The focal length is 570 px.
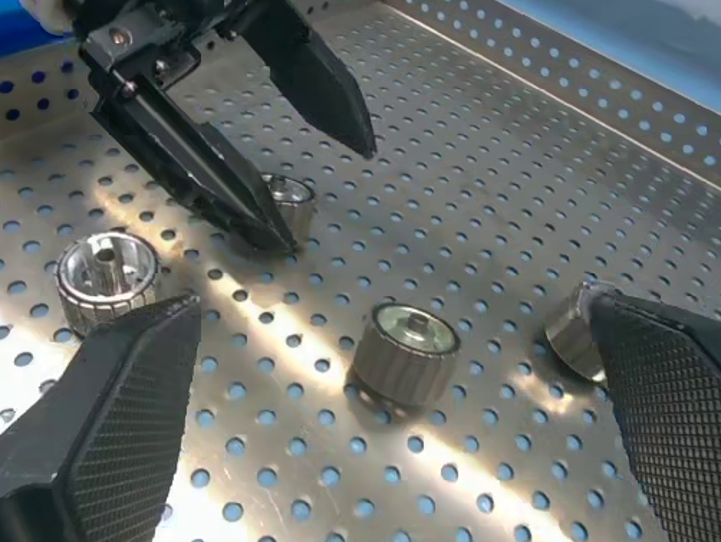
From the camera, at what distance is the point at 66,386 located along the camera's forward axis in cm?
6.7

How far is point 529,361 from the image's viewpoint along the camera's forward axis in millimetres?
255

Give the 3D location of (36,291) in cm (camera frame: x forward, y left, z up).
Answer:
(21.8, 12.9, -0.8)

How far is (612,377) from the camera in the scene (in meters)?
0.096

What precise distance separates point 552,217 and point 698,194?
4.76 inches

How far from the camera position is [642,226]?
1.123 ft

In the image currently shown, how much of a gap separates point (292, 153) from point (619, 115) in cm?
24.0

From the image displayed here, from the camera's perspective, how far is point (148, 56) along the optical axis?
0.590ft

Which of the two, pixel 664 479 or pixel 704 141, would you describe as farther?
pixel 704 141

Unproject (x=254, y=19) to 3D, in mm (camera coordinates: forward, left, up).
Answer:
(223, 43, 102)

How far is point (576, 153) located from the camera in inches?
14.82

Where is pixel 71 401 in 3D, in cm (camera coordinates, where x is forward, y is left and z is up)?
(6.5, 3.4, -1.5)

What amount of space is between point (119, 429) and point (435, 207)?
0.257 metres

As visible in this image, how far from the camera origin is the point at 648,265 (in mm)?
324

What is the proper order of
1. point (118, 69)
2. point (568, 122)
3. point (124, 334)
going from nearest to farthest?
point (124, 334) < point (118, 69) < point (568, 122)

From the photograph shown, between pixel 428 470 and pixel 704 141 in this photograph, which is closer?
pixel 428 470

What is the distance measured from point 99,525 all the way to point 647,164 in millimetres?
403

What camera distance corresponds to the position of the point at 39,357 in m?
0.201

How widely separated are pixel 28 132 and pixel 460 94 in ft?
0.891

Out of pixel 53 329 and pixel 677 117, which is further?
pixel 677 117

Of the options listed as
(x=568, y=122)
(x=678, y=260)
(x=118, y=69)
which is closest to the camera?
(x=118, y=69)

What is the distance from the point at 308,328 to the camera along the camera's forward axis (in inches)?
9.36
